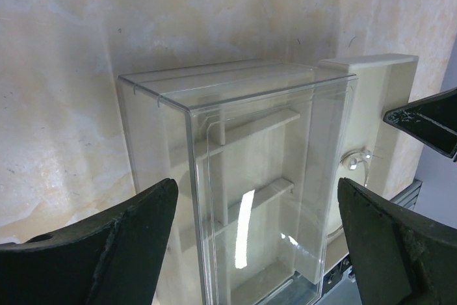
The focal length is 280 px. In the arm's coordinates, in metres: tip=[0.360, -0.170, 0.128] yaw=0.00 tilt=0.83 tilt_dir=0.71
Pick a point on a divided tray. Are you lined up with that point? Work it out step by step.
Divided tray: at (255, 126)
Spot straight below the gripper: (166, 134)
Error right in the picture ≈ 0.052 m
Error up in the picture ≈ 0.008 m
Picture right, in the arm's axes = (cos(yaw), sin(yaw)) = (cos(0.00), sin(0.00)) = (1.000, 0.000)
Picture up, in the arm's axes = (-sin(yaw), cos(yaw)) = (0.000, 1.000)
Move = error right · picture right + error up · picture up = 0.052 · (1.000, 0.000) + 0.008 · (0.000, 1.000) = (0.052, 0.008) m
Goal = tip + move = (0.360, -0.170) + (0.052, 0.008) = (0.412, -0.162) m
Distance to move = √(0.052² + 0.008²) = 0.053 m
Lined up (within 0.02 m)? 0.053 ≥ 0.02, so no
